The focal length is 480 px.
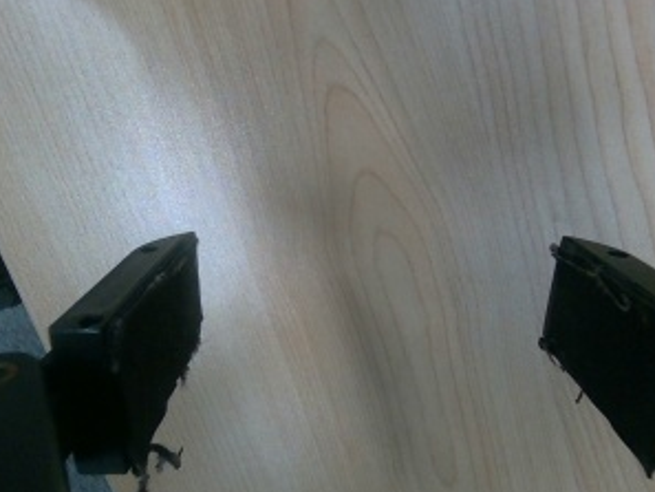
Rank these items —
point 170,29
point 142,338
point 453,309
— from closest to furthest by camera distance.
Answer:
point 142,338 → point 170,29 → point 453,309

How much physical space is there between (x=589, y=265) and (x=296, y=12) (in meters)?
0.116

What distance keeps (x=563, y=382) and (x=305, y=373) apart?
0.098 meters

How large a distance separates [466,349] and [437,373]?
14mm

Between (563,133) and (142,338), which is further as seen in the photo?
(563,133)

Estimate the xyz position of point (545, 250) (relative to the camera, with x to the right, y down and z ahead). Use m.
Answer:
(0.078, 0.002, 0.171)

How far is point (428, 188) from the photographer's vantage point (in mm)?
164

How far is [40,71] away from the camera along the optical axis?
151mm

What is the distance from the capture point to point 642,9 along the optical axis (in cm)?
15.7

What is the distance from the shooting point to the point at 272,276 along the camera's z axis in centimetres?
16.7

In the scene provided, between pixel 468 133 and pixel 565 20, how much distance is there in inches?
1.87

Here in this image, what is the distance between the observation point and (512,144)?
163 mm

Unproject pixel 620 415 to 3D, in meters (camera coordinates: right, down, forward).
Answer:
(0.051, 0.030, 0.083)

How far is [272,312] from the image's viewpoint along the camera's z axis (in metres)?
0.170

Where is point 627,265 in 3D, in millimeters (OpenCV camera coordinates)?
(55, 4, 88)

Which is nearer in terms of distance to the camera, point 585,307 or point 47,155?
point 585,307

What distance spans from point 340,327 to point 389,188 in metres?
0.052

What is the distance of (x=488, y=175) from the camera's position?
16.5cm

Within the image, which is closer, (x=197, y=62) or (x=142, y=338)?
(x=142, y=338)

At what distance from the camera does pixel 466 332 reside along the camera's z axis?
0.175 metres

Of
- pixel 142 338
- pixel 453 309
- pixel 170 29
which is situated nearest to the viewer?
pixel 142 338

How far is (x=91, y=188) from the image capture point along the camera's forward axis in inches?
6.24
